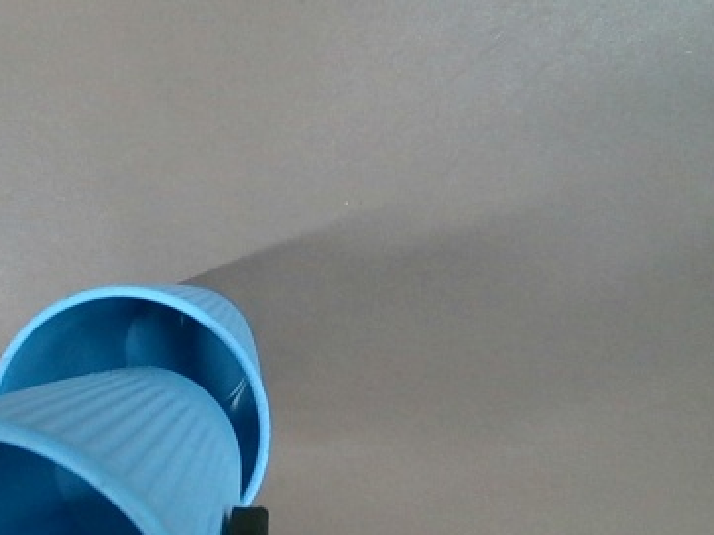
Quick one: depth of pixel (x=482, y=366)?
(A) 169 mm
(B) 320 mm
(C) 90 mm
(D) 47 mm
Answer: (B)
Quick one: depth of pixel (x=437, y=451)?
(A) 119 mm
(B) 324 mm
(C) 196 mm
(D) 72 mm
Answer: (B)
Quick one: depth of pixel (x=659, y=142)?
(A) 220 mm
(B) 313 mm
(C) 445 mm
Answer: (B)
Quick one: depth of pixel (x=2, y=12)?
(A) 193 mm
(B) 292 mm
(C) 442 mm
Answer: (B)
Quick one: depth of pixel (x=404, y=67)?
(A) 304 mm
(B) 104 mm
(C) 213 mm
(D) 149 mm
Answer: (A)
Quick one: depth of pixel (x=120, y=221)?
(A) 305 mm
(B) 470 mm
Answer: (A)
